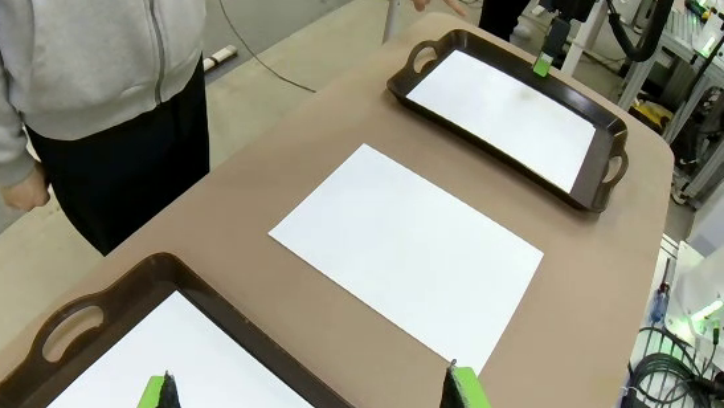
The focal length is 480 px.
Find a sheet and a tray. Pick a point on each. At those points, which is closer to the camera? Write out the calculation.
Sheet: pixel (428, 261), depth ≈ 56.9 cm
Tray: pixel (593, 187), depth ≈ 64.7 cm
Depths: 56.9 < 64.7
Answer: sheet
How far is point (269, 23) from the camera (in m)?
2.379
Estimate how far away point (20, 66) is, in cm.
49.2
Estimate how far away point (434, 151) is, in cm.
67.8
